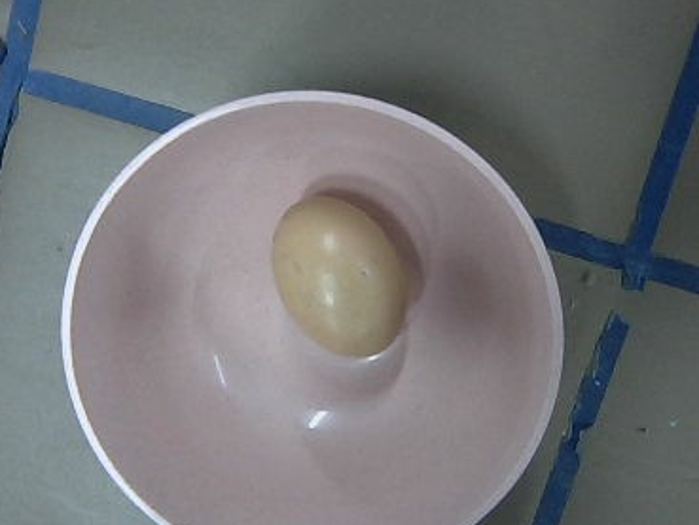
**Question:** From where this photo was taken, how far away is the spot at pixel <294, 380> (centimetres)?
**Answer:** It's 32.4 centimetres away.

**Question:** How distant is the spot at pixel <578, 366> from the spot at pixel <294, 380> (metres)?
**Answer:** That's roughly 0.106 metres.

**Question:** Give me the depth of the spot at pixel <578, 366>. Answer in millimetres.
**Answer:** It's about 323 millimetres away.

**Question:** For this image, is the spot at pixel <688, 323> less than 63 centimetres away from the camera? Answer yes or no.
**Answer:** yes

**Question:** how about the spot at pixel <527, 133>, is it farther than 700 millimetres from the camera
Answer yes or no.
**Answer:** no

